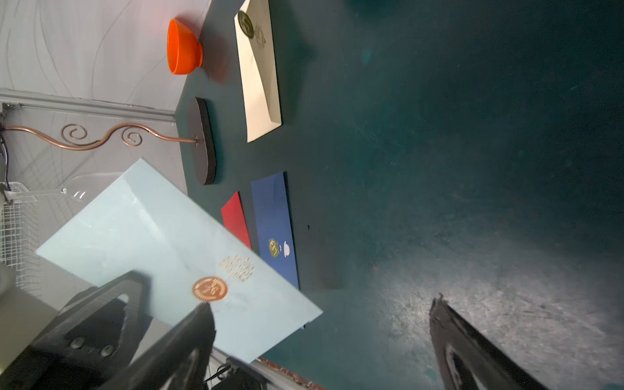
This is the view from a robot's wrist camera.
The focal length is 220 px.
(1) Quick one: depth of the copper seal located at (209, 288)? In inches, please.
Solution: 8.1 in
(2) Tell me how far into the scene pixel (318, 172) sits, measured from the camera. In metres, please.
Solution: 0.280 m
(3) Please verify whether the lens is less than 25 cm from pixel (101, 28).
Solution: No
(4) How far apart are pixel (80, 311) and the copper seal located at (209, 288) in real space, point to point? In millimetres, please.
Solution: 94 mm
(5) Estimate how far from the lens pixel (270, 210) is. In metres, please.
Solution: 0.372 m
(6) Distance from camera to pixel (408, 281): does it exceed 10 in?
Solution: No
